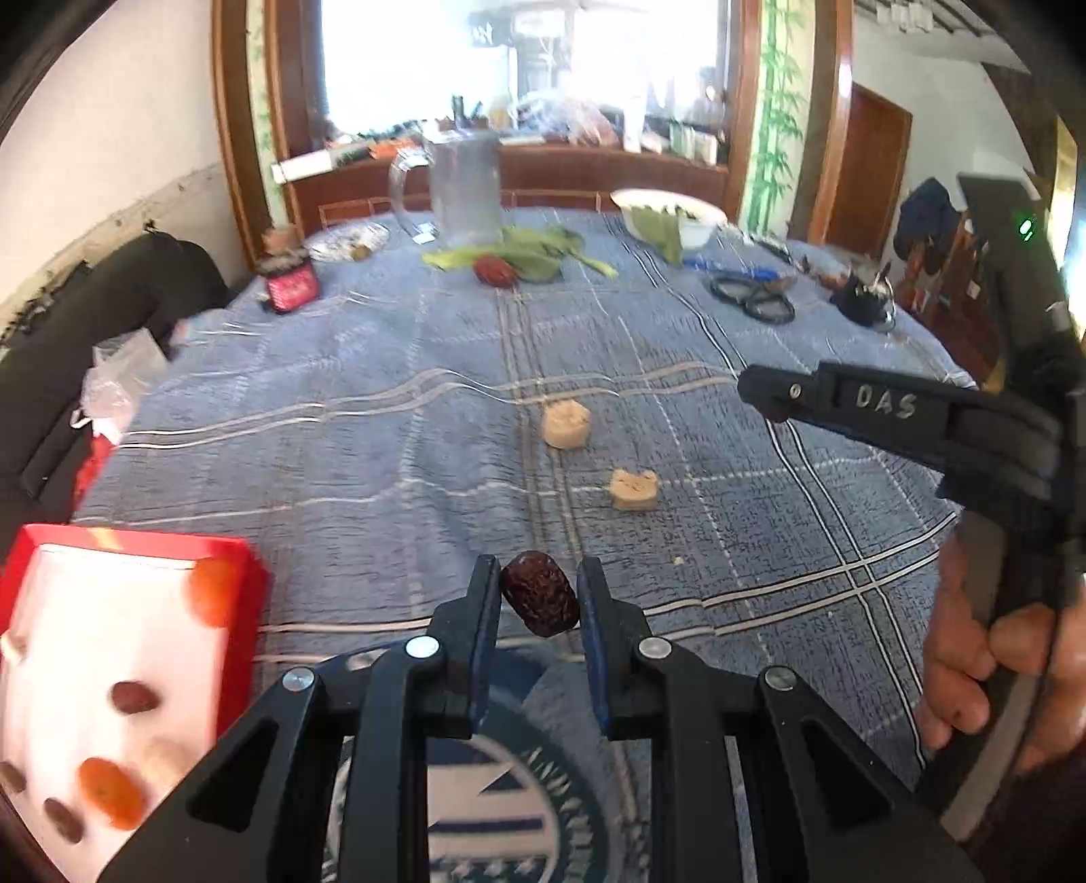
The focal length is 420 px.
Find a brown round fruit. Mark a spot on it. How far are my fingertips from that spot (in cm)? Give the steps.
Where the fingertips would meet: pixel (538, 569), depth: about 13.1 cm
Brown round fruit: pixel (533, 583), depth: about 11.2 cm
Ahead = object depth - fingertip depth = 11.2 - 13.1 = -1.9 cm
Right of the fingertips: about -0.1 cm
Down from the fingertips: about -0.1 cm
Distance = sqrt(ahead^2 + right^2 + down^2) = sqrt((-1.9)^2 + (-0.1)^2 + (-0.1)^2) = 1.9 cm
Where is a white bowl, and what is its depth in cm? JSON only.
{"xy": [696, 234], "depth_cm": 42.9}
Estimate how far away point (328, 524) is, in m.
0.19
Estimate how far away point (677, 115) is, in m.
0.73
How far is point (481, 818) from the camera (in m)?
0.10
